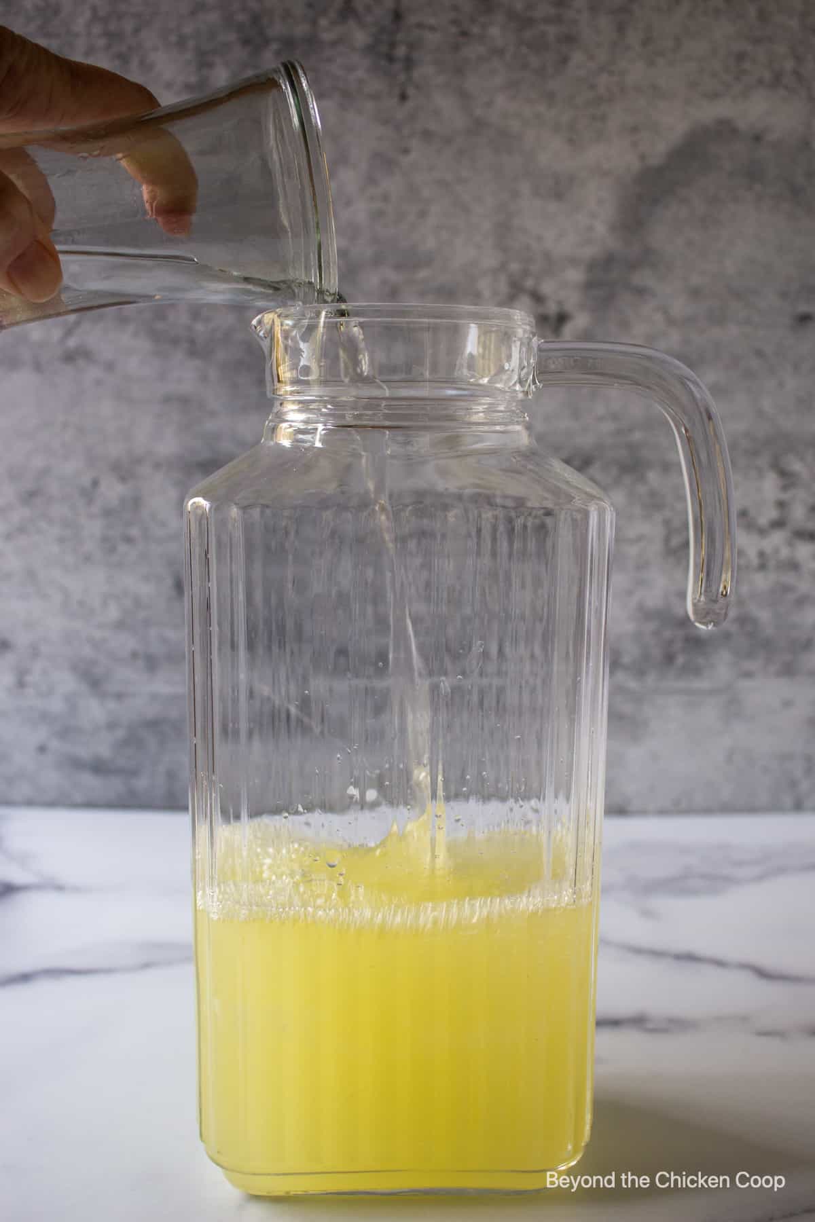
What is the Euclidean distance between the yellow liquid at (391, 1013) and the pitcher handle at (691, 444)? 181mm.
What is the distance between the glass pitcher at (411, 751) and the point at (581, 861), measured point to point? 58mm.
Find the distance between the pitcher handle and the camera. 529mm.
